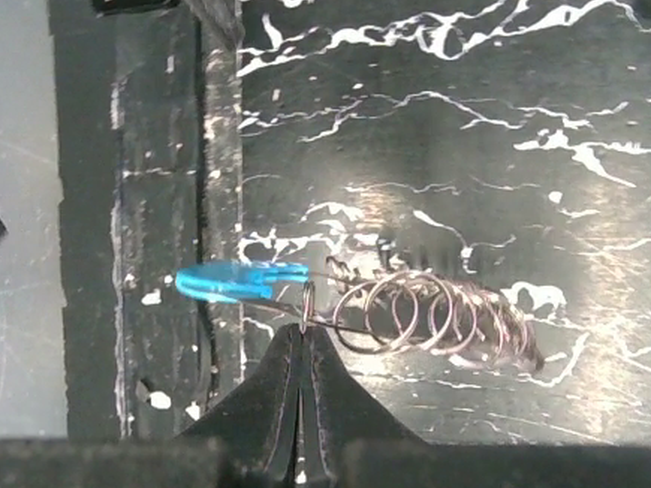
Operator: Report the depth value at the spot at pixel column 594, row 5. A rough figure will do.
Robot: The estimated depth of the spot at pixel column 594, row 5 from the camera is 32cm.
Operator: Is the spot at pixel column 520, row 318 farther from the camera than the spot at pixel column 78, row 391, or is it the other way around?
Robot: In terms of distance to the camera, between the spot at pixel column 520, row 318 and the spot at pixel column 78, row 391 the larger belongs to the spot at pixel column 78, row 391.
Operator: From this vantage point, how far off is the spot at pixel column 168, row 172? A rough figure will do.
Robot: The camera sees the spot at pixel column 168, row 172 at a depth of 42cm.
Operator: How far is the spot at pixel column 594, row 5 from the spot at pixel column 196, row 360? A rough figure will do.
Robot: Between the spot at pixel column 594, row 5 and the spot at pixel column 196, row 360, the distance is 33cm.
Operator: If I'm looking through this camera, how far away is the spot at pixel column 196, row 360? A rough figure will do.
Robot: The distance between the lens and the spot at pixel column 196, row 360 is 42cm.
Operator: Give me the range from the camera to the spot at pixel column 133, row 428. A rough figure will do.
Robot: The photo places the spot at pixel column 133, row 428 at a depth of 44cm.
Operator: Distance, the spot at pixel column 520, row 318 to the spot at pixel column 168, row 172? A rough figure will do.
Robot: The straight-line distance between the spot at pixel column 520, row 318 and the spot at pixel column 168, row 172 is 25cm.
